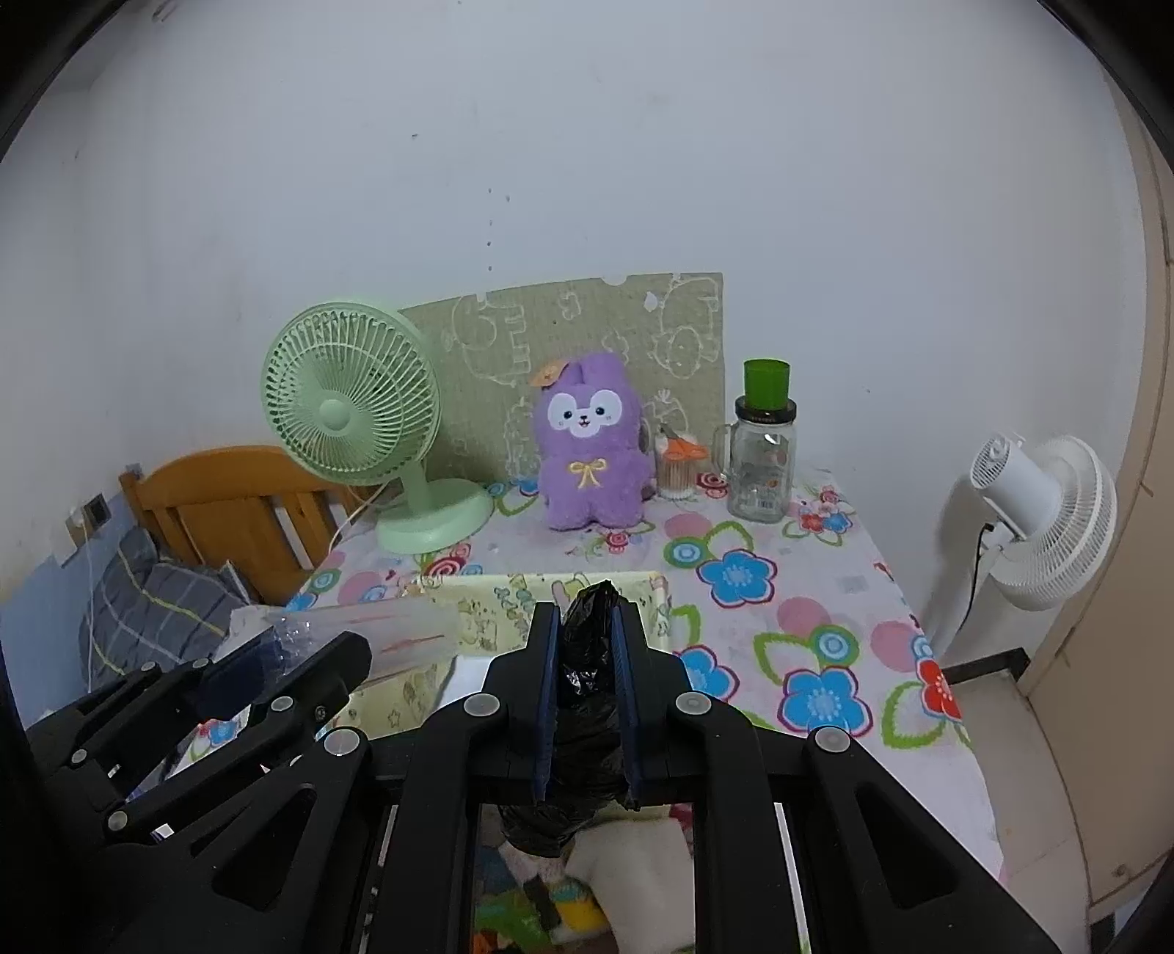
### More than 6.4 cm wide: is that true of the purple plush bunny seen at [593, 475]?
yes

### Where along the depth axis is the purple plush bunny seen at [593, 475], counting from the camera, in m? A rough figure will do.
0.53 m

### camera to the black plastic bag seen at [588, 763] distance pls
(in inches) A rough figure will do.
5 in

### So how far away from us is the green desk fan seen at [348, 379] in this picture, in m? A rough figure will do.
0.40 m

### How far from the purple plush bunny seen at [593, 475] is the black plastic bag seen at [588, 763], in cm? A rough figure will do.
42 cm

